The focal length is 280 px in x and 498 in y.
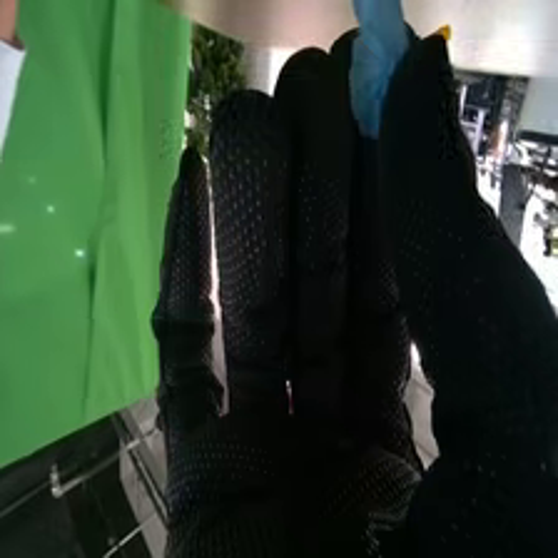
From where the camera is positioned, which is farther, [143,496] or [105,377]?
[143,496]

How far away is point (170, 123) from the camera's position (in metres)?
1.341

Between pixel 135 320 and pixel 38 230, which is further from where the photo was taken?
pixel 135 320

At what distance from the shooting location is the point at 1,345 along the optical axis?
105.4 centimetres

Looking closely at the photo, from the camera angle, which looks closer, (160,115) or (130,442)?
(160,115)

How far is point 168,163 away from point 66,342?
0.621m

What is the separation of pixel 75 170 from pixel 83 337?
16.36 inches

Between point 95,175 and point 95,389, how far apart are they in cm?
57.2

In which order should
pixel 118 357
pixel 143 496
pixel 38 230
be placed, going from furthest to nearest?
1. pixel 143 496
2. pixel 118 357
3. pixel 38 230

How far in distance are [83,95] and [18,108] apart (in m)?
0.191

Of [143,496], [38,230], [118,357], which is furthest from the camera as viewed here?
[143,496]

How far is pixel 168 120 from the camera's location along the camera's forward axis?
132.8 cm

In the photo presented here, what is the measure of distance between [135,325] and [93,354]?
0.197m

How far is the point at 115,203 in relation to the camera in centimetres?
122.1

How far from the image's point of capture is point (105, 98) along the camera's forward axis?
111.9 cm

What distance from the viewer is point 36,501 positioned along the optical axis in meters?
2.228

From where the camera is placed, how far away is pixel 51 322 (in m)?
1.134

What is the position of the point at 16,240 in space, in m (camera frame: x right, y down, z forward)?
(-0.954, -0.074, 1.003)

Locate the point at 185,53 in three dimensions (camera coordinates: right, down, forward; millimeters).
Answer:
(-459, -601, 1337)

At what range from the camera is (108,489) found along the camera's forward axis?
2.304 meters

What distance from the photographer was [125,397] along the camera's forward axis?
1446 mm

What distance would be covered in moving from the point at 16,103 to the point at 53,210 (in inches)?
8.86

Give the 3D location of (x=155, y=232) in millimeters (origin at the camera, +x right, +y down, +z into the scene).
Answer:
(-628, -124, 1398)
